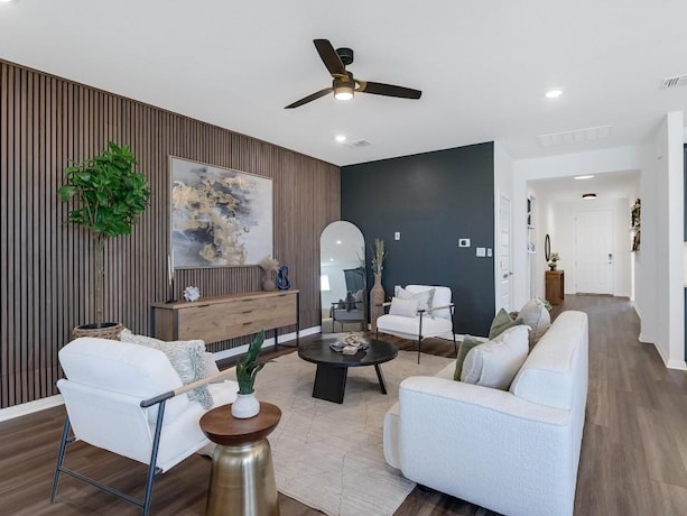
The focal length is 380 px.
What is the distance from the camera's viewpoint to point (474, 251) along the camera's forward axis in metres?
5.31

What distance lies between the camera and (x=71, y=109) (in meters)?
3.34

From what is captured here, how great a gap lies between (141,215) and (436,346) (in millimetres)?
3817

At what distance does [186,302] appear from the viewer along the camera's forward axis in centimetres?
395

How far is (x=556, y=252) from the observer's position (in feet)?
34.8

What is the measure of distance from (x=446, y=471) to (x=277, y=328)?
11.4 feet

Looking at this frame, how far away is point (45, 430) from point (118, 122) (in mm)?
2661

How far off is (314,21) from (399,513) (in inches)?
112

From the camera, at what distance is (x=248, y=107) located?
3.92 meters

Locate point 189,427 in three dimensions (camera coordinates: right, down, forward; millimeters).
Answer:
(-752, 834, 1884)

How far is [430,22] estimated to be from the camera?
2.46 metres

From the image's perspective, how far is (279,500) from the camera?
1948mm

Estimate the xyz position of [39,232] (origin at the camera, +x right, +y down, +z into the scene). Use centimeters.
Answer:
(-246, -20, 314)

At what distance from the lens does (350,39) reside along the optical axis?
8.69ft

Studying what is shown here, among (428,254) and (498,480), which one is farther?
(428,254)

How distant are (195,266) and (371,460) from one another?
2.97m

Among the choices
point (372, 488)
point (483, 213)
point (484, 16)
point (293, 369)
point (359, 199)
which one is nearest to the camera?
point (372, 488)

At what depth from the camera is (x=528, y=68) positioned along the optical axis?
3.07m

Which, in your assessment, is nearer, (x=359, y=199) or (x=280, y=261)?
(x=280, y=261)

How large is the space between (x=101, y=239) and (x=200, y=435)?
217cm

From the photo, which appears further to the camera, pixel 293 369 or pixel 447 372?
pixel 293 369

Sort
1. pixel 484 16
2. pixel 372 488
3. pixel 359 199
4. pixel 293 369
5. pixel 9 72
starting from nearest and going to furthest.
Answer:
pixel 372 488
pixel 484 16
pixel 9 72
pixel 293 369
pixel 359 199

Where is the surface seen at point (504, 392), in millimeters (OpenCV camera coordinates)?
(744, 618, 1751)
